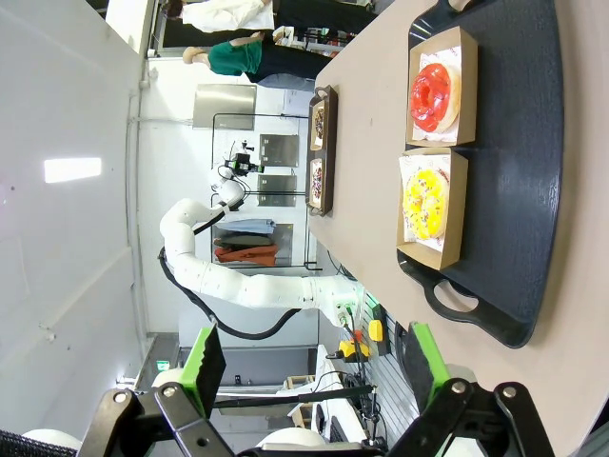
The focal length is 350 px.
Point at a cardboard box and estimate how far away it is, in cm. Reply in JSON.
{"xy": [455, 37], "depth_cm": 33.6}
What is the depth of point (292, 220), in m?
4.535
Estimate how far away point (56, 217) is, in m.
2.107
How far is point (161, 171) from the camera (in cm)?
406.5
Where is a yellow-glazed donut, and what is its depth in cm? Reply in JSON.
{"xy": [425, 192], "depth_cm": 41.8}
